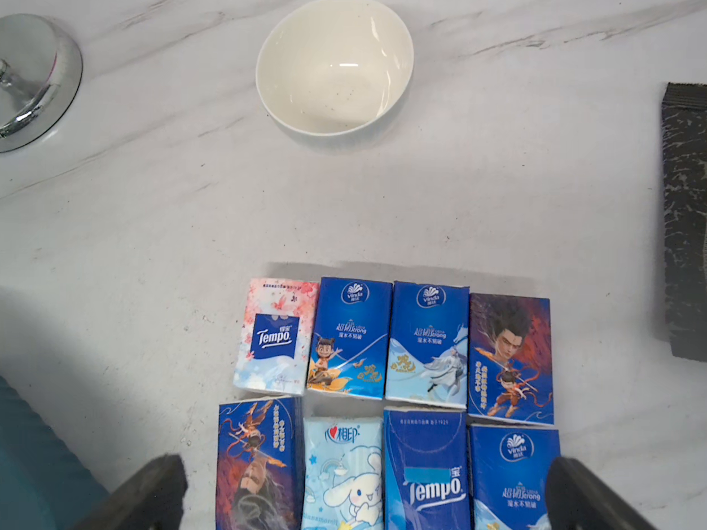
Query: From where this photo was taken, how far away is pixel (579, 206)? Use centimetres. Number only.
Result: 29.0
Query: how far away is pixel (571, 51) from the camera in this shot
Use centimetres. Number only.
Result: 33.0
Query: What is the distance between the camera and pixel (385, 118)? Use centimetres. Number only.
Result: 27.6
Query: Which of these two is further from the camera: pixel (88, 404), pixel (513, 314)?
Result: pixel (88, 404)
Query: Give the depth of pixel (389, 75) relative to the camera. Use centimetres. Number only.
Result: 31.4
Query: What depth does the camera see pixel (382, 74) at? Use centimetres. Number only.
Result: 32.1
